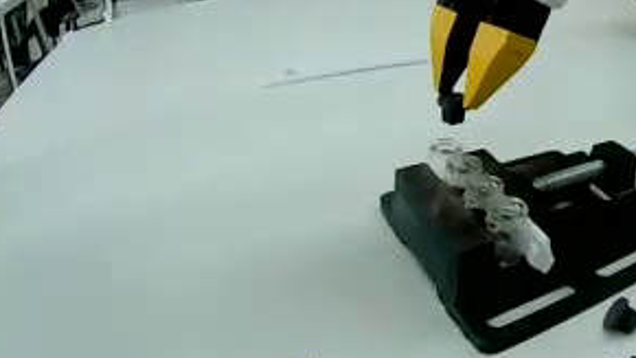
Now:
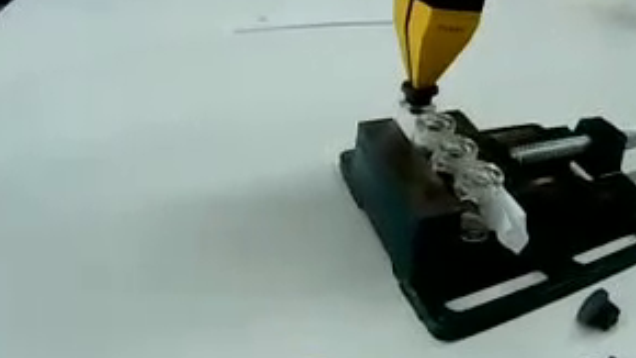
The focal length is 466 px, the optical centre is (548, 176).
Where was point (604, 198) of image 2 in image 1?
[622, 214]
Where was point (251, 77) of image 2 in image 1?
[285, 130]
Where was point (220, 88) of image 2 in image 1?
[258, 142]
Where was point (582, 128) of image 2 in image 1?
[596, 153]
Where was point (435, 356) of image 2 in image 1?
out of view
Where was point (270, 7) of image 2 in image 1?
[293, 57]
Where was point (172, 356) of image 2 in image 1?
out of view
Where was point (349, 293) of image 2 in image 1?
[401, 320]
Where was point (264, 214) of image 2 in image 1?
[316, 256]
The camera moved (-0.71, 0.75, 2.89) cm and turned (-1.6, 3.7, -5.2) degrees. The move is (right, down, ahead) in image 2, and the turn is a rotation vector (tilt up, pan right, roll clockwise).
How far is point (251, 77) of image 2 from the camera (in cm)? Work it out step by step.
Same point in image 1: (285, 130)
Lens distortion: too large to triangulate
Depth by eye ≈ 32.2 cm
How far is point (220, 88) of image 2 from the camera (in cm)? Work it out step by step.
Same point in image 1: (258, 142)
Lens distortion: too large to triangulate
Depth by eye ≈ 29.6 cm
